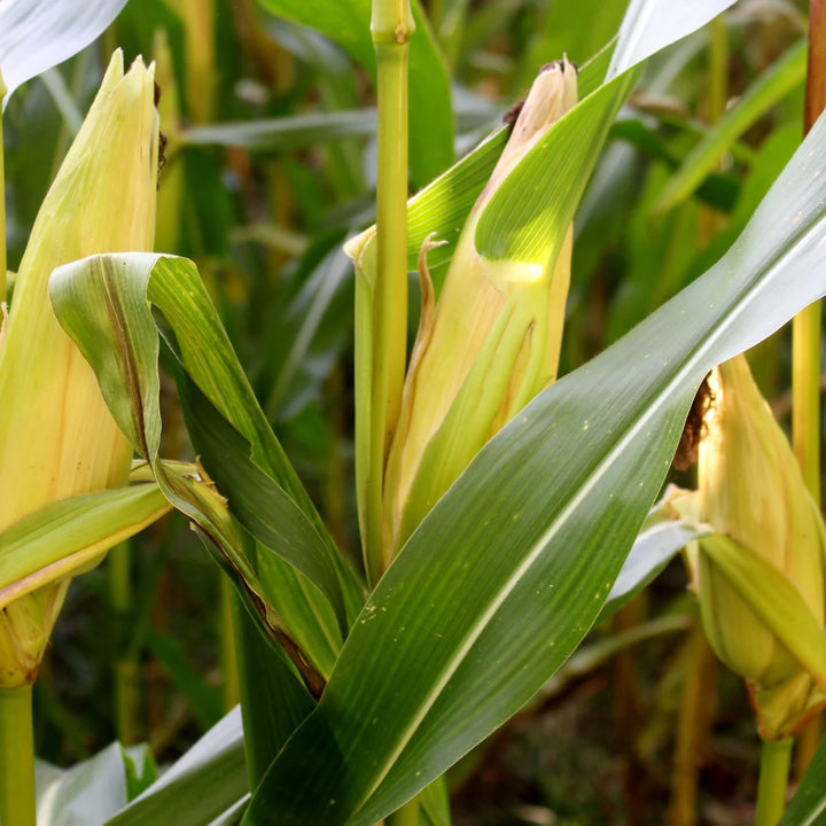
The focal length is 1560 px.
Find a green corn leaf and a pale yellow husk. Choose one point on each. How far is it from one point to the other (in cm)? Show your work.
Green corn leaf: at (223, 381), depth ~ 63.0 cm
Pale yellow husk: at (476, 340), depth ~ 64.5 cm
Offset across the image ~ 10.5 cm
Depth offset = 64.5 - 63.0 = 1.5 cm
Distance = sqrt(offset across the image**2 + depth offset**2) = sqrt(10.5**2 + 1.5**2) = 10.6 cm
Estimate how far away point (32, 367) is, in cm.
61.6
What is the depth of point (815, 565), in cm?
75.9
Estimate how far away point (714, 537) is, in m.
0.750
